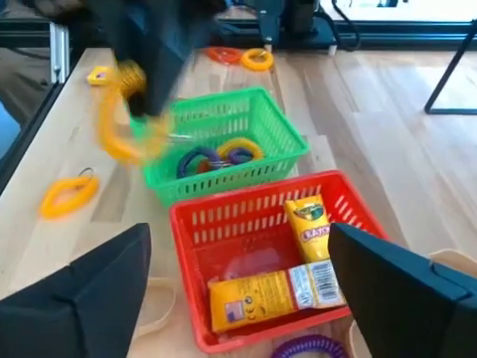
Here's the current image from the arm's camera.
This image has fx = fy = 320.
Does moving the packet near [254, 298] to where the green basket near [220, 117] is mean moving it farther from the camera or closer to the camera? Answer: farther
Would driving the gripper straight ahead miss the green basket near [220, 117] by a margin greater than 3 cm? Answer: no
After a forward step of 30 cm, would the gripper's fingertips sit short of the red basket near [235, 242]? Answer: no
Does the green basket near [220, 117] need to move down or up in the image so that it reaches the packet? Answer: down
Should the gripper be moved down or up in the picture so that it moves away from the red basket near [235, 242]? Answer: up
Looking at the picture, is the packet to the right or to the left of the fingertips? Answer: right
